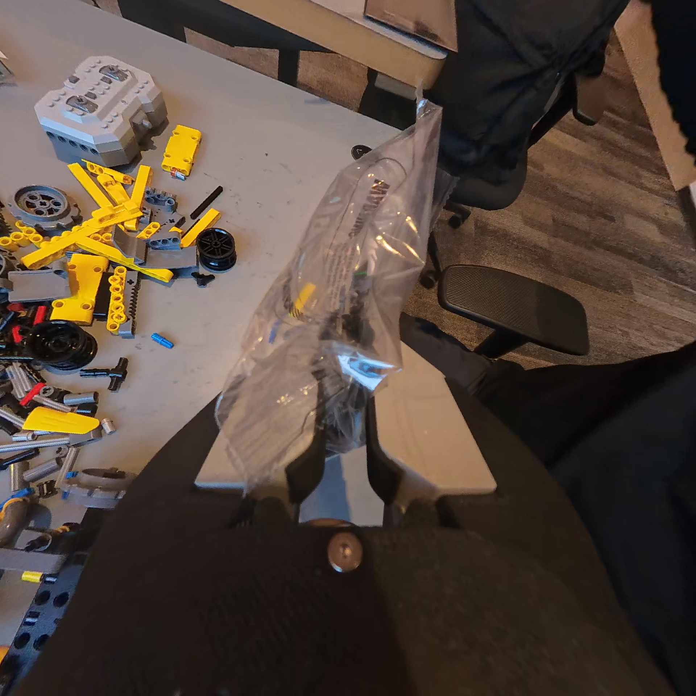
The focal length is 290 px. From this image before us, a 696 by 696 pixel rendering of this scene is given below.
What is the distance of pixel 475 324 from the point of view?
1.209 meters

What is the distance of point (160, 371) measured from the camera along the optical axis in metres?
0.220

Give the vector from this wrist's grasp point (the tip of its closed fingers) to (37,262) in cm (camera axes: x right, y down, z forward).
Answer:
(-23.1, -4.8, 6.5)

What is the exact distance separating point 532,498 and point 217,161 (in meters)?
0.370

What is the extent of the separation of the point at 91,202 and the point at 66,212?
2.8cm

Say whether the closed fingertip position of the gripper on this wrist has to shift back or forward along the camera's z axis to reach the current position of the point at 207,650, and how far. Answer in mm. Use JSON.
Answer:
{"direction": "back", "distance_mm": 112}

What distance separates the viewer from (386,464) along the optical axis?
0.226 feet

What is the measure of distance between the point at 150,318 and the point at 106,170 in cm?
14.3

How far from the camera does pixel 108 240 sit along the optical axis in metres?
0.235

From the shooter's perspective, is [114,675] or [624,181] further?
[624,181]

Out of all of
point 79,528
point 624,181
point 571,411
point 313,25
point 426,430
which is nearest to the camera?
point 426,430

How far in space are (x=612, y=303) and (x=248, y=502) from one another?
201.0 centimetres

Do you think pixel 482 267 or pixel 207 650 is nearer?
pixel 207 650

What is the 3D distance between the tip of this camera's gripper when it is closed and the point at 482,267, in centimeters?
32.6

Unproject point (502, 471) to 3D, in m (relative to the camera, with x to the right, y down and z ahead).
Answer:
(0.035, 0.028, 0.067)

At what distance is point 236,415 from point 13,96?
0.411 metres

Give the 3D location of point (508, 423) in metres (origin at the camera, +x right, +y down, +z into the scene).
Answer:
(0.164, 0.077, 0.299)

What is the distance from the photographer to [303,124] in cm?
35.3

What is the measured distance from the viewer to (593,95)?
2.400 feet

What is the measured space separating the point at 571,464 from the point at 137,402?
33.8 centimetres

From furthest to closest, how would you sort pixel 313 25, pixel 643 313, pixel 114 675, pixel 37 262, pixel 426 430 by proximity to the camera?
pixel 643 313
pixel 313 25
pixel 37 262
pixel 426 430
pixel 114 675

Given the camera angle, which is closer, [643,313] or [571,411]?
[571,411]

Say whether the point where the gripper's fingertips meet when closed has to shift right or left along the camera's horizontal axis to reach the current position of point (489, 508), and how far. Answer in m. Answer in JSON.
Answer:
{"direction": "right", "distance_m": 0.029}

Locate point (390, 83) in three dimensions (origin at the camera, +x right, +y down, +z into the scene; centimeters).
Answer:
(6.0, -37.4, 41.3)

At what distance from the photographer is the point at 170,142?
284mm

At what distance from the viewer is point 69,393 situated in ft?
0.649

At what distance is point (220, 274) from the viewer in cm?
25.9
